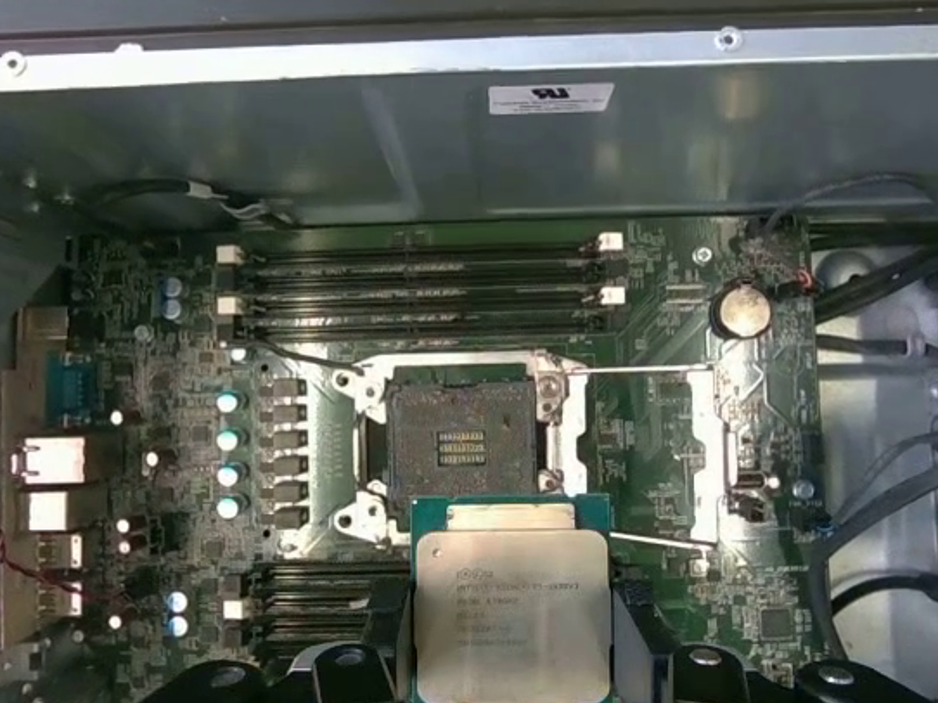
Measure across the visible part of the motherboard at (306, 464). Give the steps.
Physical span ≈ 30.0 cm
Endpoints: (23, 475), (819, 446)
Apparent span = sqrt((819 - 23)^2 + (475 - 446)^2) = 797 px
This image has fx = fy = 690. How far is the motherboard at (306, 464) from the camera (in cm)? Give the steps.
Depth = focal length * physical span / apparent span = 690 * 30.0 / 797 = 26.0 cm
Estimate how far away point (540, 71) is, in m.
0.133
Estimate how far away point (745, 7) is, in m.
0.130
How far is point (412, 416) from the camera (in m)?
0.273
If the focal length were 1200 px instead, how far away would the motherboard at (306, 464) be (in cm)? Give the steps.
Depth = focal length * physical span / apparent span = 1200 * 30.0 / 797 = 45.2 cm
